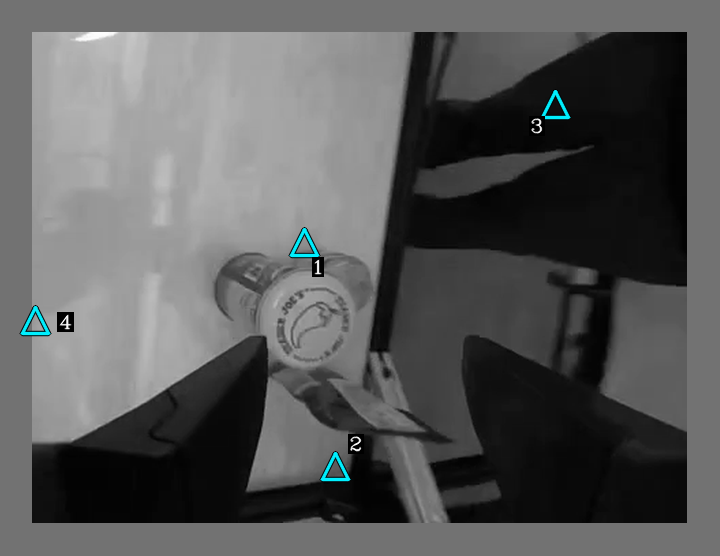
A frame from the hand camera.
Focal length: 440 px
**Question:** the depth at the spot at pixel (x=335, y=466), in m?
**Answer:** Roughly 0.362 m.

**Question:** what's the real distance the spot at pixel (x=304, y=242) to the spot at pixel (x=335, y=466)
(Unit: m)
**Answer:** Roughly 0.187 m.

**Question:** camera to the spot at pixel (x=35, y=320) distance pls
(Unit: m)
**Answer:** Roughly 0.239 m.

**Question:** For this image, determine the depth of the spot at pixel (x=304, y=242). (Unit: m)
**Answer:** Roughly 0.322 m.

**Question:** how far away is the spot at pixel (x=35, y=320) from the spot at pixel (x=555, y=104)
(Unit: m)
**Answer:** Roughly 0.615 m.

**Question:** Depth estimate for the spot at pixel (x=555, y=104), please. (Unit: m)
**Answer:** Roughly 0.590 m.

